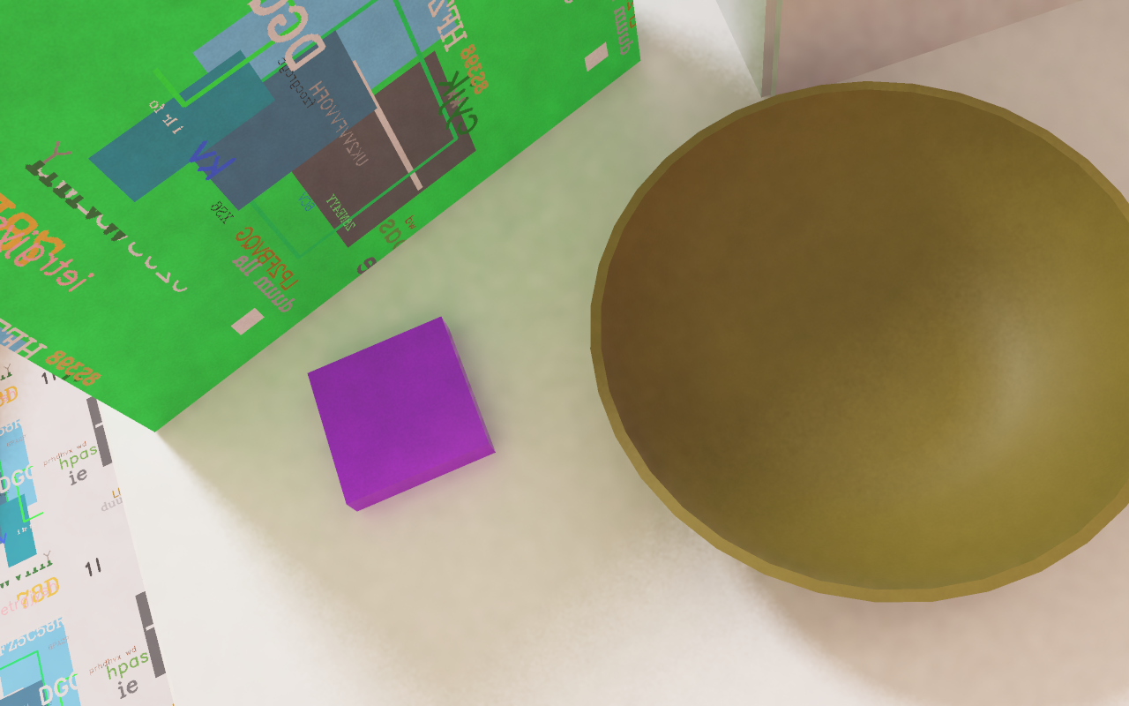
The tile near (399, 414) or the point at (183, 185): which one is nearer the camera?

the point at (183, 185)

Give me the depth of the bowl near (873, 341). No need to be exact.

about 30 centimeters

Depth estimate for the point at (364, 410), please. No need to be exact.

about 31 centimeters

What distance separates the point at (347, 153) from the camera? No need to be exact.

about 29 centimeters

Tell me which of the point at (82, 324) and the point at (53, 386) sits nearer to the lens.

the point at (82, 324)

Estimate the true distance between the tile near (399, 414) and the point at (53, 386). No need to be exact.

about 118 centimeters

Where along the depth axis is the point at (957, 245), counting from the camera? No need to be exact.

about 30 centimeters

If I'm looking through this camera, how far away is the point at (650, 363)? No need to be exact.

about 29 centimeters

